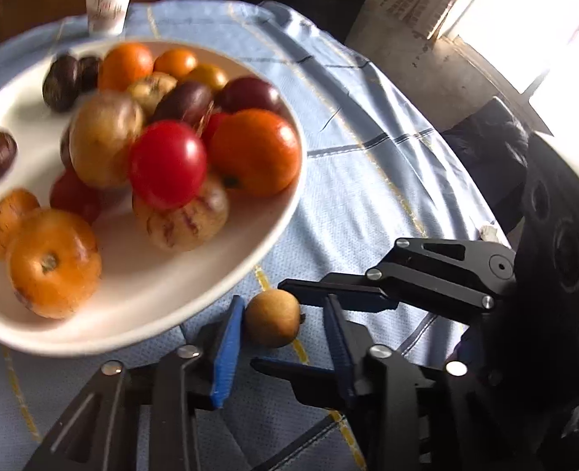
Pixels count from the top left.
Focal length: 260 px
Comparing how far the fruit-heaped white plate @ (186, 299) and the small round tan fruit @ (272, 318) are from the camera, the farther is the small round tan fruit.
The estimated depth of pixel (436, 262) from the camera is 0.121 metres.
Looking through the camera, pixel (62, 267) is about 0.065 metres away.
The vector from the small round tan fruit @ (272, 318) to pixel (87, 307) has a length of 0.082 metres.
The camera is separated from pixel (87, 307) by 0.079 metres.
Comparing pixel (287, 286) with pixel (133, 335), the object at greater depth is pixel (287, 286).
